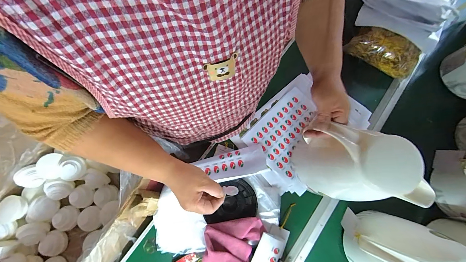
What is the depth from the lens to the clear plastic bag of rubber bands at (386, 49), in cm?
58.0
